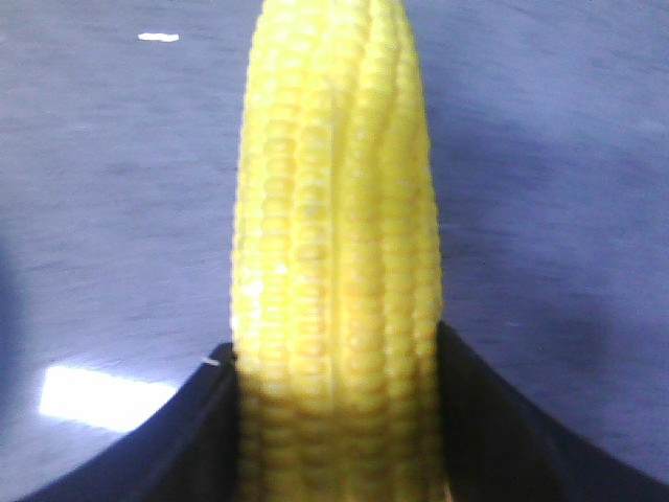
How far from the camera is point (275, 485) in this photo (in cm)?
9.2

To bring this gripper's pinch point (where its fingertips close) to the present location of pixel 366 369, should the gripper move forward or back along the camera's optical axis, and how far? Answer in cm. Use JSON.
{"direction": "back", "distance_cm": 2.3}

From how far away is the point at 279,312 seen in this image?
95 mm

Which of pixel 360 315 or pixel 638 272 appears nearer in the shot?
pixel 360 315

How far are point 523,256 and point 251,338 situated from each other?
14.7 cm

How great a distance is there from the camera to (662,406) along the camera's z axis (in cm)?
20.3

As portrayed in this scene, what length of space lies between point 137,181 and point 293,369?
156mm

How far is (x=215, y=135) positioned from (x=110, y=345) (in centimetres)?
9.8

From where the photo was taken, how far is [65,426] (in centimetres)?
20.9

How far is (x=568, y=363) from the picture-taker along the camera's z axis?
0.670 feet

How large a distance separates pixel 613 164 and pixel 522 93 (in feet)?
0.155

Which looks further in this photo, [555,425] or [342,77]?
[342,77]

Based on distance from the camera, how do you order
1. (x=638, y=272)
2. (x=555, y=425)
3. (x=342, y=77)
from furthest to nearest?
(x=638, y=272)
(x=342, y=77)
(x=555, y=425)

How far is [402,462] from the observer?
9.4 cm

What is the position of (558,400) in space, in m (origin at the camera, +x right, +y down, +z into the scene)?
(0.089, 0.063, 0.203)

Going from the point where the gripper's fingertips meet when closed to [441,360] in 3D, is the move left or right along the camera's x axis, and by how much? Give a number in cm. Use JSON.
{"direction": "right", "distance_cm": 2.0}

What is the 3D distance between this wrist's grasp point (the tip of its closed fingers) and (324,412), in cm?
2.5

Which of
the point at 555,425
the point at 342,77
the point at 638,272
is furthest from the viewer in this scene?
the point at 638,272

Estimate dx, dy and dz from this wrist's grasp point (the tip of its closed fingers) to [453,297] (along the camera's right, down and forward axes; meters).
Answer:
(0.046, -0.008, 0.091)

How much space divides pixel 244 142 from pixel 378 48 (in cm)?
3.4

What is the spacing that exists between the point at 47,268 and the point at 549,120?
0.718 feet

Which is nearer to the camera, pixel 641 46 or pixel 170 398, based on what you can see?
pixel 170 398

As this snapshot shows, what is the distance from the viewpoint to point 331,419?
0.092 metres

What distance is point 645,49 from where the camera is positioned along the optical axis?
0.220 m

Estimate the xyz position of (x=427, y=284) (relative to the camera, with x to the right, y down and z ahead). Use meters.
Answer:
(0.019, 0.009, 0.103)

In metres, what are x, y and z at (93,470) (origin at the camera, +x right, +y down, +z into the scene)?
(-0.032, 0.031, 0.070)

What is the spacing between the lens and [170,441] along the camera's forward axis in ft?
0.250
